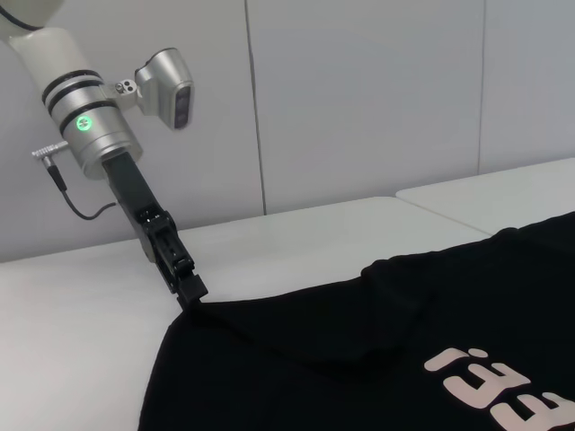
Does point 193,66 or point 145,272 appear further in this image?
point 193,66

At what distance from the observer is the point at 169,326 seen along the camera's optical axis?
483 millimetres

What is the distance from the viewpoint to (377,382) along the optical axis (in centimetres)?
38.6

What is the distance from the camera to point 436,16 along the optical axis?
2.747 feet

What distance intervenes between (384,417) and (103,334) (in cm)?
27.1

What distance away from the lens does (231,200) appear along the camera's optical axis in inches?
31.89

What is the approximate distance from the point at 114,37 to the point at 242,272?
345 millimetres

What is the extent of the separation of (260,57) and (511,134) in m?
0.477

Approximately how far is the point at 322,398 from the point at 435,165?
628 millimetres

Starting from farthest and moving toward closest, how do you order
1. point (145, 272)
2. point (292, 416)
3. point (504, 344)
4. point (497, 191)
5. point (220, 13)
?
point (497, 191) > point (220, 13) > point (145, 272) > point (504, 344) > point (292, 416)

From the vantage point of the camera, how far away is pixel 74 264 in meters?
0.671

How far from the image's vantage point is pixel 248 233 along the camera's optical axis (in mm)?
739

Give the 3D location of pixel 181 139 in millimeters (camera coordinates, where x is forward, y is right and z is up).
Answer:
(759, -156, 108)

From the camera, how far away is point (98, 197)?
2.435 ft

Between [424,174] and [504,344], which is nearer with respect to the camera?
[504,344]

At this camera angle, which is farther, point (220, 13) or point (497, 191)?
point (497, 191)

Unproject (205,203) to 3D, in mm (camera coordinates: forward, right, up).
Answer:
(797, -129, 20)

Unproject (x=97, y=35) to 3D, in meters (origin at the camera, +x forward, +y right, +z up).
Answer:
(0.686, -0.244, 0.227)

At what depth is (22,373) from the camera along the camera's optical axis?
439 millimetres

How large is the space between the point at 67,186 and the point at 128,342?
327 mm

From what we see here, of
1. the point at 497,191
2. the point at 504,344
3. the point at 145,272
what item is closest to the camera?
the point at 504,344

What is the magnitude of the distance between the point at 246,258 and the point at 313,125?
269mm

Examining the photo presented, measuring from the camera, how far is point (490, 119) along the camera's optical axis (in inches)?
36.73
